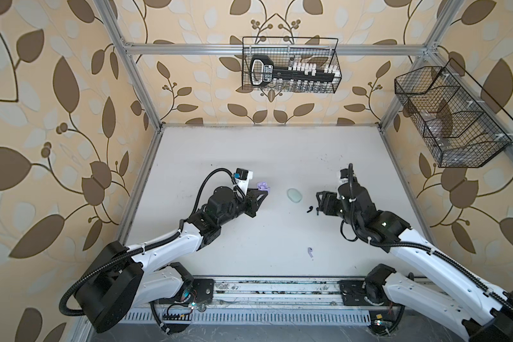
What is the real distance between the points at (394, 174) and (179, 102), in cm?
104.8
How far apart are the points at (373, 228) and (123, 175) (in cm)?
92.0
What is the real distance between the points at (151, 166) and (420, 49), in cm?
123.1
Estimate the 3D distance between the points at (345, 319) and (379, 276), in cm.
18.3
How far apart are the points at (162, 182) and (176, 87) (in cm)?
43.5
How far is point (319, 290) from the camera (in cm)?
76.1
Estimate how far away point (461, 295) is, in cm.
43.6
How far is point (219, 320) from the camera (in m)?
0.71
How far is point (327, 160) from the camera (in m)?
1.09
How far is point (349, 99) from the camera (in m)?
1.13
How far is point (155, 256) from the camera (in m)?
0.48
